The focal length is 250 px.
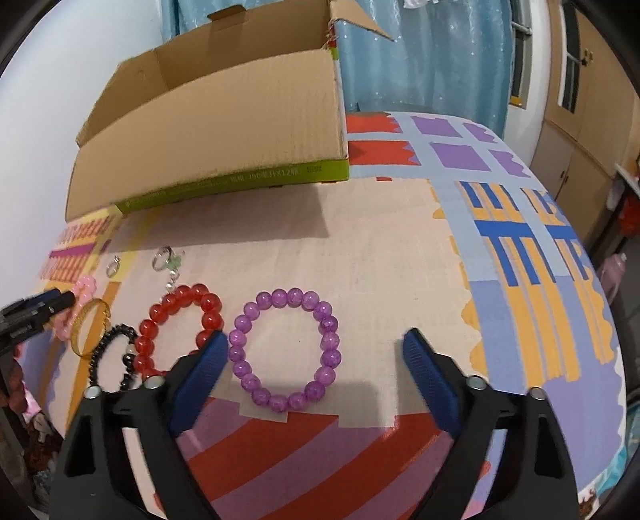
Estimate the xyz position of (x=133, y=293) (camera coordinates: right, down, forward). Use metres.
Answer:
(-0.158, 0.022, 0.171)

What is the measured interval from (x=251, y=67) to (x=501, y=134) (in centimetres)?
157.9

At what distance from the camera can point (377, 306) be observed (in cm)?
13.8

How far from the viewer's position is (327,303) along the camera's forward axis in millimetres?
137

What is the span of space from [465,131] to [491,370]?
33.6 cm

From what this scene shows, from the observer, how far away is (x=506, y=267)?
0.452ft

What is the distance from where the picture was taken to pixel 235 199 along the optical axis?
22.2 centimetres

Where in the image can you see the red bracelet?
(180, 328)

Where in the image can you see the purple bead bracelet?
(286, 346)

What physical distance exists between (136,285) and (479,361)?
0.853ft

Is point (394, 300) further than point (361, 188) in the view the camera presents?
No

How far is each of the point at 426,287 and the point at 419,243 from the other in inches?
1.42

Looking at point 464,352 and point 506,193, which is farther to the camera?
point 506,193

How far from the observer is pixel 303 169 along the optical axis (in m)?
0.205

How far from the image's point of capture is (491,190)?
0.187 meters

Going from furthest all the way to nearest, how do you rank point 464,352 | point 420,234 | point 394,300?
point 420,234, point 394,300, point 464,352

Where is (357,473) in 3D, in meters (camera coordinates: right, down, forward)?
(0.021, 0.097, 0.086)

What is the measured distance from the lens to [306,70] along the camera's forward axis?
0.120 meters

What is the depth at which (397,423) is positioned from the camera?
98 millimetres
